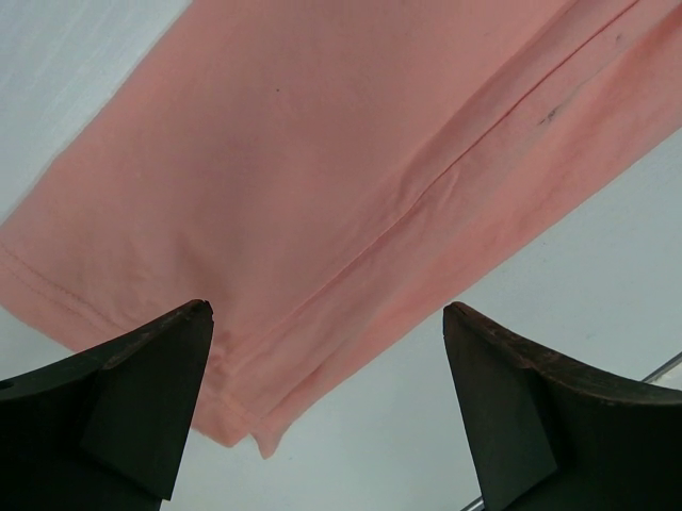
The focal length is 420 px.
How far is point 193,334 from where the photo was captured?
131 millimetres

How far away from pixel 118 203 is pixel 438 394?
0.220m

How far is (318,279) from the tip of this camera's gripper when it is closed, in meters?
0.064

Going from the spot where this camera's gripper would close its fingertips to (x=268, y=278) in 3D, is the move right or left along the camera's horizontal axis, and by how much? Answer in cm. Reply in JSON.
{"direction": "left", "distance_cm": 3.2}

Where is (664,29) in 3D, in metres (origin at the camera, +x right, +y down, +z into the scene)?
(0.149, -0.108, 0.192)

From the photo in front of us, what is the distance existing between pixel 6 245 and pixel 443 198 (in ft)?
0.665

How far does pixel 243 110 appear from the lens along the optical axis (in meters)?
0.174

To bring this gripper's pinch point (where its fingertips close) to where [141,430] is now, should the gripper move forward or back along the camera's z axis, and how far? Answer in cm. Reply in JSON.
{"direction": "back", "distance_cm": 5.2}

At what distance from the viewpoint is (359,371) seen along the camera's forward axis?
0.845ft

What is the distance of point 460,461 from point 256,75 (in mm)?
298

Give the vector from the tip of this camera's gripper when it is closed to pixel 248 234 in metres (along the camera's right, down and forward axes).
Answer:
(-0.039, -0.029, 0.049)

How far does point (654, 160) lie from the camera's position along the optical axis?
226mm

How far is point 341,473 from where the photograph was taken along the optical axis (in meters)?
0.300

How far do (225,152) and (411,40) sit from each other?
91 mm

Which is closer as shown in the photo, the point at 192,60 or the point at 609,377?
the point at 609,377

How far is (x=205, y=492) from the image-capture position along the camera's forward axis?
0.285 meters

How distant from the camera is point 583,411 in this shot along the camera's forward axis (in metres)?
0.063

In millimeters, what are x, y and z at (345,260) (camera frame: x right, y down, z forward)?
(1, -1, 210)

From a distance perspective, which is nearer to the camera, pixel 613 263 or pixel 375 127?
pixel 375 127

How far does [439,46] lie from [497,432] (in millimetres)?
149

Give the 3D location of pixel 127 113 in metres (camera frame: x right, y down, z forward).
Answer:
(-0.090, -0.061, 0.171)

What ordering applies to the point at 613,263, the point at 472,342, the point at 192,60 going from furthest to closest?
the point at 613,263
the point at 192,60
the point at 472,342

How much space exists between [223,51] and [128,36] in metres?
0.037

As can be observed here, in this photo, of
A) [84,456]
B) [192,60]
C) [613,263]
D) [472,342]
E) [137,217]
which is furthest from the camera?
[613,263]

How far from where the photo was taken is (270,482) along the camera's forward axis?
292 mm

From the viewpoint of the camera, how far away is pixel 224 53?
16.4 centimetres

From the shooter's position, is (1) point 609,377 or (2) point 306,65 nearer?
(1) point 609,377
